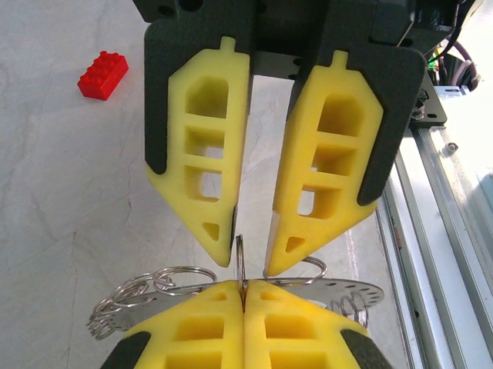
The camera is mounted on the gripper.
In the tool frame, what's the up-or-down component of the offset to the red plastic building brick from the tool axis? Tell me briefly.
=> About 3.2 cm up.
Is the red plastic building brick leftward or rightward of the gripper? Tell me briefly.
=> Left for the red plastic building brick.
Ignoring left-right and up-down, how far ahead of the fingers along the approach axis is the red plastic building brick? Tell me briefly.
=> Around 31.0 cm forward.
